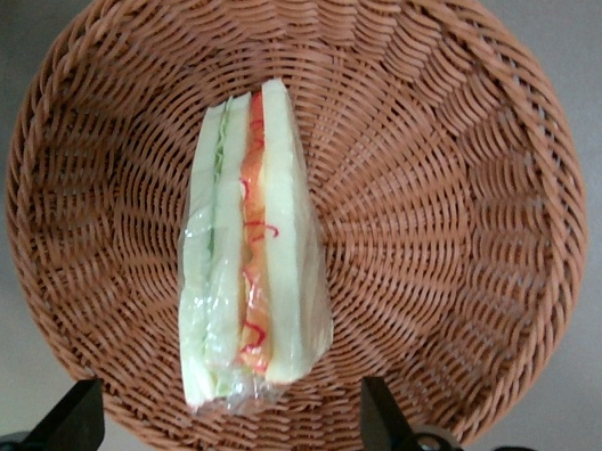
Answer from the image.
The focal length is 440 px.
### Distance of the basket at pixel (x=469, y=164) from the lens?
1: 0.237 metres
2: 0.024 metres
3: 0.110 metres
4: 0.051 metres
1

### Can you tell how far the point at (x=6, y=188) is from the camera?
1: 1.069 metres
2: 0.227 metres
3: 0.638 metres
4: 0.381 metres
2

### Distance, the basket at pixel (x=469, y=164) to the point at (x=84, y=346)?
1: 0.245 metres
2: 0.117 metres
1

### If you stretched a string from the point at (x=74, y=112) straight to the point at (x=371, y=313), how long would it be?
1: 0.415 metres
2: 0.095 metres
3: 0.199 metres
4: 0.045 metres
3

